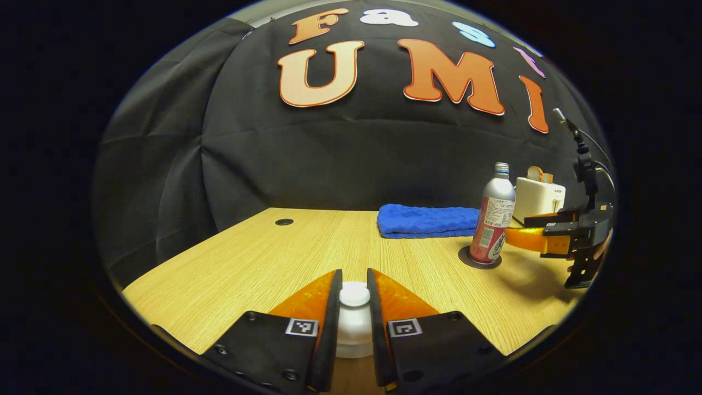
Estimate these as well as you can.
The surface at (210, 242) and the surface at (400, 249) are 45.0cm apart.
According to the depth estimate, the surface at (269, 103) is 48.2cm from the camera.
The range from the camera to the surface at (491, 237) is 22.4cm.
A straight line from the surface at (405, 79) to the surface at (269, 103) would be 46.5cm long.
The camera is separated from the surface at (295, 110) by 48.8cm.
